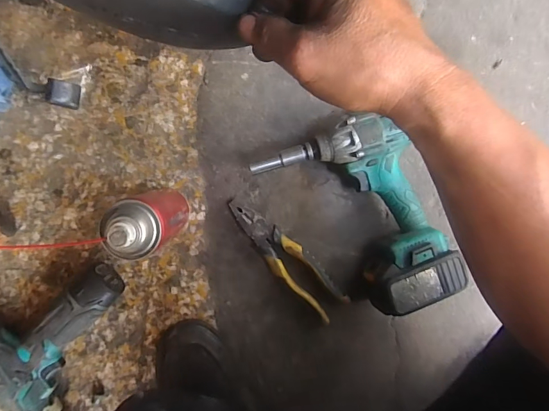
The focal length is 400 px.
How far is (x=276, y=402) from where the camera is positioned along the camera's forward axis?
1.778 ft

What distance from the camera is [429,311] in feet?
1.836

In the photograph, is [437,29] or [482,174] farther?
[437,29]

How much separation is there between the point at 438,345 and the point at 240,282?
0.296 m

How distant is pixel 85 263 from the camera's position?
0.515 meters

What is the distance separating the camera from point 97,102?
49.6 centimetres

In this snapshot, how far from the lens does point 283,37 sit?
21.4 centimetres

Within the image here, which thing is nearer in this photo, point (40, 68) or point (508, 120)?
point (508, 120)

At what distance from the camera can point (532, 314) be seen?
0.227 meters

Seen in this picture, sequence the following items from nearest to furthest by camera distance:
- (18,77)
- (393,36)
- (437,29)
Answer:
(393,36), (18,77), (437,29)

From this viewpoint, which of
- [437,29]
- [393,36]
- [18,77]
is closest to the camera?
[393,36]

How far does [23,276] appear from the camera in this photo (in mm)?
512

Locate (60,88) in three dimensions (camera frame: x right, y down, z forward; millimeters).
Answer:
(-255, -141, 474)

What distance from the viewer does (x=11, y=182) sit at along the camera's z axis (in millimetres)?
501

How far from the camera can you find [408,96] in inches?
8.19

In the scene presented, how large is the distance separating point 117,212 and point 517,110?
542mm

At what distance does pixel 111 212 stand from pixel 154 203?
0.138 meters

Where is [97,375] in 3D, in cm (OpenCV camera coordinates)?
(-22.9, 21.9, 52.8)

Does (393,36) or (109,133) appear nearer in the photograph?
(393,36)

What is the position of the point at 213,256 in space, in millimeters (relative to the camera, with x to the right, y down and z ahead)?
(-79, 65, 520)

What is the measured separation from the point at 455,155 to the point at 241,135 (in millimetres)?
337

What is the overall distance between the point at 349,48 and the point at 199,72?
33.5 cm

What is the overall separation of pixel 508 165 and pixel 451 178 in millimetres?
29
